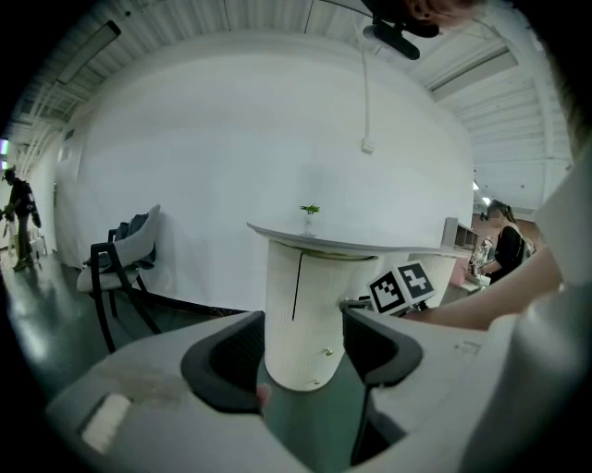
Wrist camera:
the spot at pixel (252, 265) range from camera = 32.7 in
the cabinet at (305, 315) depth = 14.0 in
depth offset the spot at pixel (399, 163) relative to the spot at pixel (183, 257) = 4.6 in
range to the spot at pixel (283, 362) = 17.9 in
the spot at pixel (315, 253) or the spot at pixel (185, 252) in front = the spot at pixel (315, 253)
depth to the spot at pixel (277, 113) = 27.0 in
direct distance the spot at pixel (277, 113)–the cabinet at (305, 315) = 41.8 in
